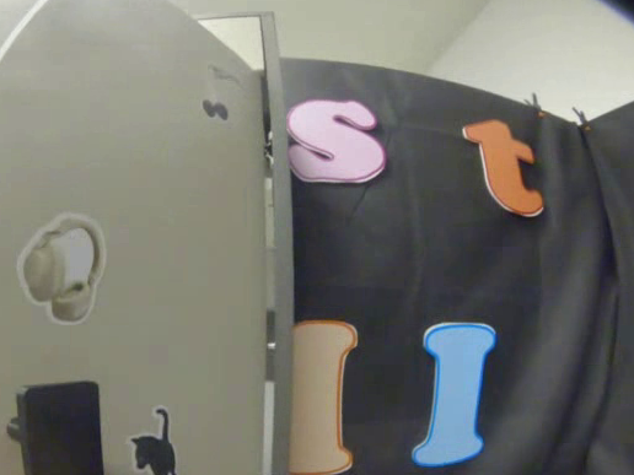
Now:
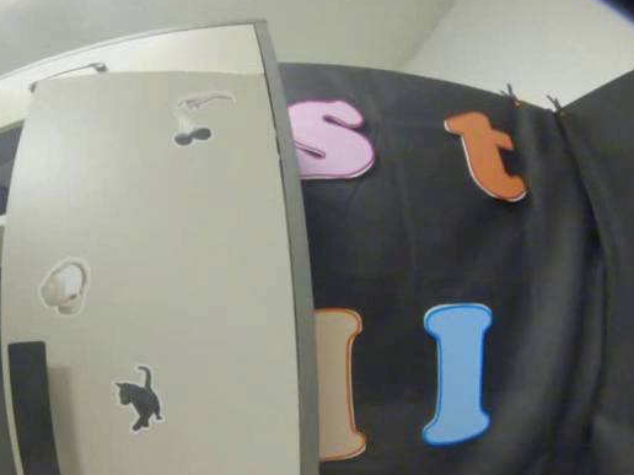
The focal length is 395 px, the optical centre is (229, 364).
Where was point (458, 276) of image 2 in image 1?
[464, 293]
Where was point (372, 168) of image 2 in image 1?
[382, 174]
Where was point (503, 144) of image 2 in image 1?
[523, 155]
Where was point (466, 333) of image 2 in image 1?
[467, 353]
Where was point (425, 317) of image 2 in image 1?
[425, 334]
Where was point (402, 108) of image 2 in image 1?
[419, 112]
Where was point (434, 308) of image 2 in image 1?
[435, 326]
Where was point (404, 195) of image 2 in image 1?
[415, 204]
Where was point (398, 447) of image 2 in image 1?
[386, 466]
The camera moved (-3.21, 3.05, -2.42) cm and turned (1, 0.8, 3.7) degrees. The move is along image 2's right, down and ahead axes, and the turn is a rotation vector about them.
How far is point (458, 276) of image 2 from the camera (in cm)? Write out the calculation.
Match in image 1: (464, 293)
Lens distortion: too large to triangulate
Depth ≈ 69.6 cm
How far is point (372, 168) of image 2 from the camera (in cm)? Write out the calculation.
Match in image 1: (382, 174)
Lens distortion: too large to triangulate
Depth ≈ 70.3 cm
